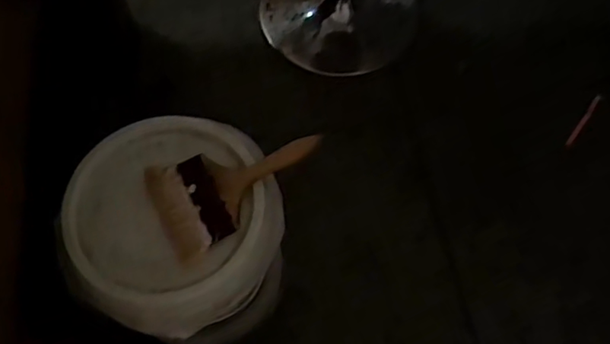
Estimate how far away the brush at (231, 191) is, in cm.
74.4
